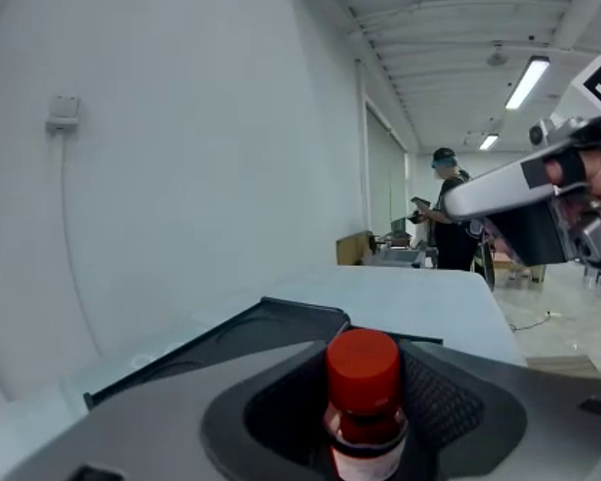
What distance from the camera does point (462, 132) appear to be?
3610 mm

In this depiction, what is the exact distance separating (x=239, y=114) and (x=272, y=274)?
2.292ft

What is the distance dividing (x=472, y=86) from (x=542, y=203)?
138.54 inches

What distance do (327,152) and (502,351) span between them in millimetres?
1392

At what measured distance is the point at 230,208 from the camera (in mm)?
826

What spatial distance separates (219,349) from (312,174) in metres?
1.16

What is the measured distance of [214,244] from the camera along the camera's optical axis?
2.548ft

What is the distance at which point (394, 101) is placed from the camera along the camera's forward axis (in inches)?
102.03

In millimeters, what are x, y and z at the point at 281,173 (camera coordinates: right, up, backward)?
(-99, 323, -1038)

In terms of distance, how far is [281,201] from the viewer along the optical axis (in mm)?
1047

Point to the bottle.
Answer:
[364,412]

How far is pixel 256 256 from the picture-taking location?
36.85 inches

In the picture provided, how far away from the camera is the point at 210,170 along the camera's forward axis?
0.75 meters

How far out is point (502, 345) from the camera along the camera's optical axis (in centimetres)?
20.8

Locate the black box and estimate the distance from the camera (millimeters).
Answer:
[239, 335], 251 millimeters

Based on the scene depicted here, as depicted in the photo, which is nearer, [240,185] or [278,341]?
[278,341]

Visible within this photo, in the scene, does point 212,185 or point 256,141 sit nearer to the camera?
point 212,185

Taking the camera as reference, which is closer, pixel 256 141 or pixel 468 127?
pixel 256 141

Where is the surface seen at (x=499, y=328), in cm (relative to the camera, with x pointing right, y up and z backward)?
(31.3, -14.9, -24.2)
